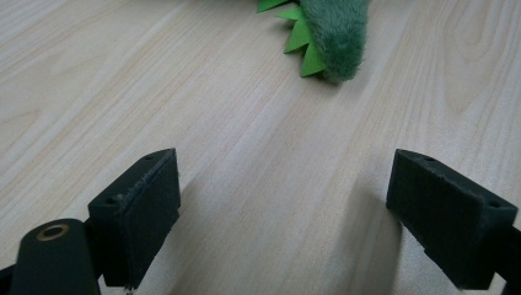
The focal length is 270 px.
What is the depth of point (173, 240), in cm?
9.7
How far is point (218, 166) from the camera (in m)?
0.11
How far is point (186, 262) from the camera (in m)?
0.09
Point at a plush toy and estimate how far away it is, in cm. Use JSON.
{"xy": [328, 33], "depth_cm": 11.7}
